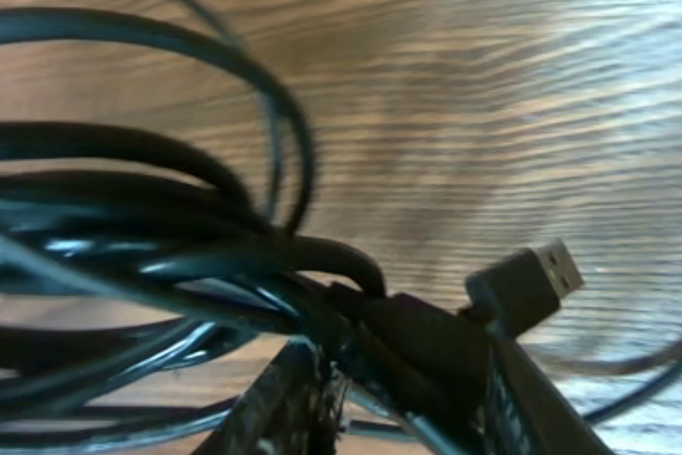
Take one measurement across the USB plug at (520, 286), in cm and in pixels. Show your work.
Actual span ≈ 1.6 cm
Edge pixels: (507, 258), (538, 321)
Span in pixels = sqrt((538 - 507)^2 + (321 - 258)^2) = 70 px
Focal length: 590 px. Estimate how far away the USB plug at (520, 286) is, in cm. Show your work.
Depth = focal length * actual span / span in pixels = 590 * 1.6 / 70 = 13.5 cm
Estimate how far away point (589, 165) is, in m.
0.17
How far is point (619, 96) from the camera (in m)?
0.16
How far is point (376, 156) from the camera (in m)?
0.20
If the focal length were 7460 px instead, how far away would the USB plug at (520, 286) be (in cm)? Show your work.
Depth = focal length * actual span / span in pixels = 7460 * 1.6 / 70 = 170.5 cm
